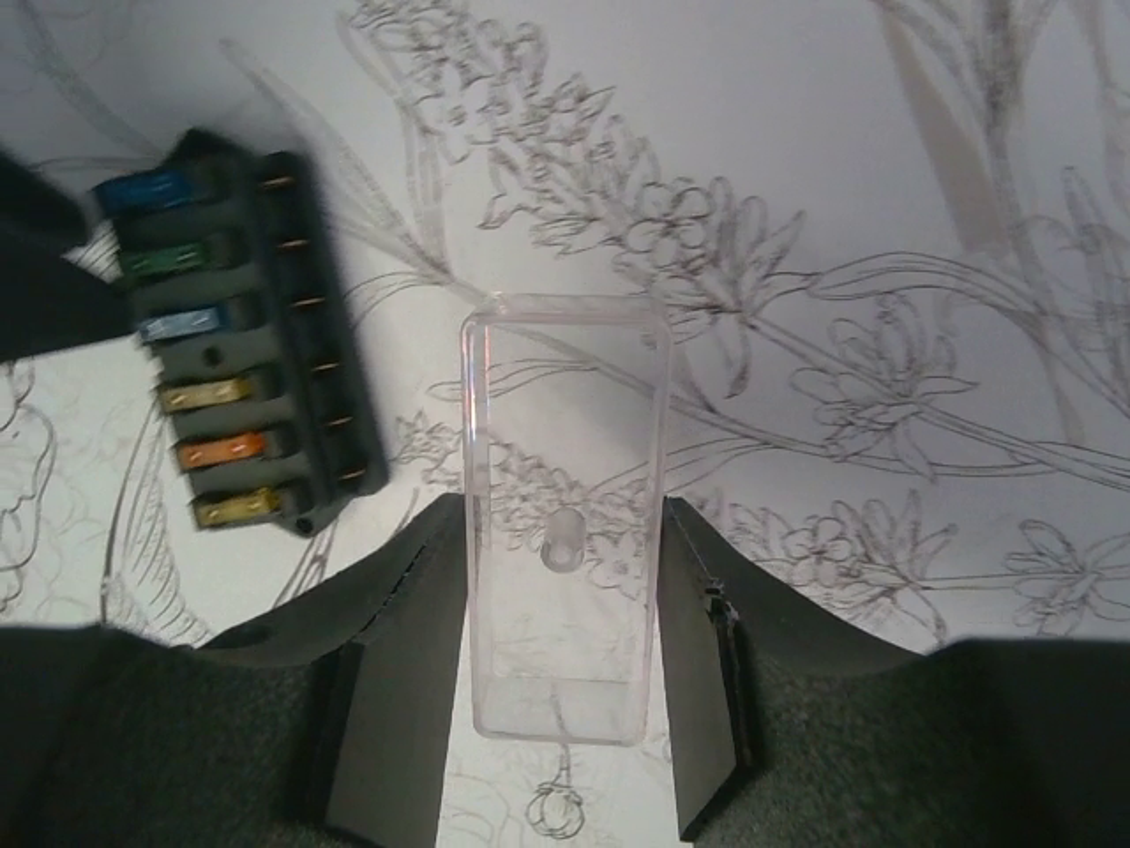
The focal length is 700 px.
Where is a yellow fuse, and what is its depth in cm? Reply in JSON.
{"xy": [260, 502], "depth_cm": 17.0}
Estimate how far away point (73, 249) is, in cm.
19.0
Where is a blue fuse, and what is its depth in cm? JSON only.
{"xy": [186, 184], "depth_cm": 15.4}
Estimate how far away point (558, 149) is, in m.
0.18
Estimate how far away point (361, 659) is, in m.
0.07
